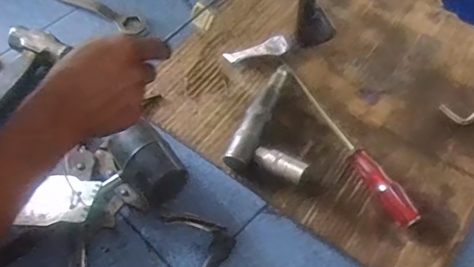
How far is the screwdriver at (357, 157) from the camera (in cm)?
59.6
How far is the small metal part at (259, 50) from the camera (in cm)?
67.0
